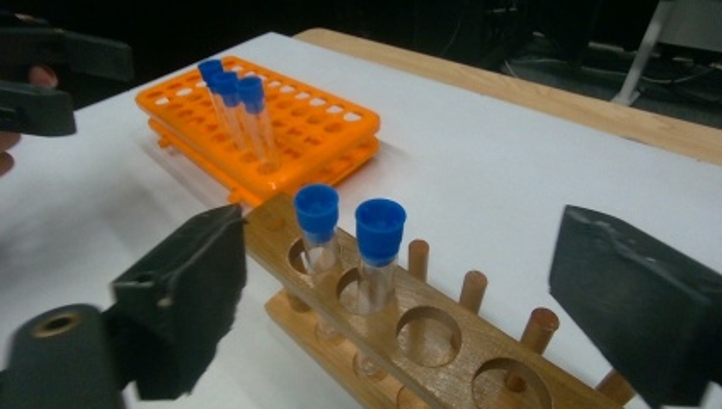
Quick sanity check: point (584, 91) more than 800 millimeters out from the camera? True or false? true
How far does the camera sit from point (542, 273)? about 24.4 centimeters
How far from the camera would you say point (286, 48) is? about 56.9 centimeters
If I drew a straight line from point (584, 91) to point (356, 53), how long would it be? about 144.6 centimeters
